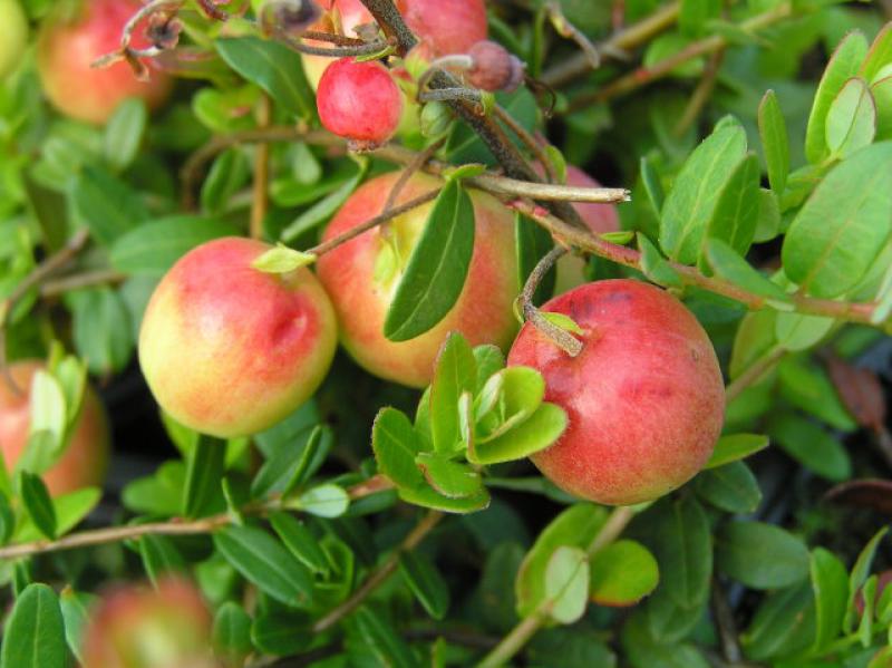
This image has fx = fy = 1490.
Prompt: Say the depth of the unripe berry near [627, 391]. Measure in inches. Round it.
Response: Approximately 4in

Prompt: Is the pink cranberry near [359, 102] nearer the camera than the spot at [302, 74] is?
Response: Yes

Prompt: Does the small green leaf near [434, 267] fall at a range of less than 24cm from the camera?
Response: Yes

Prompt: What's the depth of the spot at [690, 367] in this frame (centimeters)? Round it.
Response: Approximately 11cm

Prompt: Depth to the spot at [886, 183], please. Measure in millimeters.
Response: Approximately 107mm

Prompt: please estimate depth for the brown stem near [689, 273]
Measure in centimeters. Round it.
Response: Approximately 11cm

